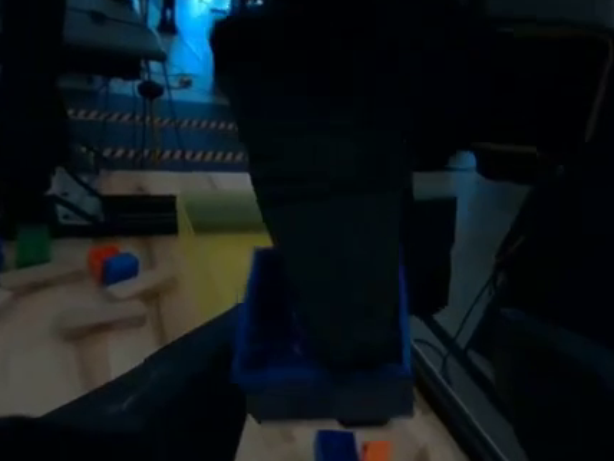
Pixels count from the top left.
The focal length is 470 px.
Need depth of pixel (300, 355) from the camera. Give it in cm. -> Roughly 8.8 centimeters.
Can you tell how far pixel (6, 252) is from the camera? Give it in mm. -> Roughly 536 millimeters.
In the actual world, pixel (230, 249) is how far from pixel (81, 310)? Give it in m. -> Roughly 0.212 meters.
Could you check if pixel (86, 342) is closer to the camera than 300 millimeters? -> No.
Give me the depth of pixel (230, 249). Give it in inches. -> Roughly 25.4 inches.
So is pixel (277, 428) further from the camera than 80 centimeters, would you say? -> No.
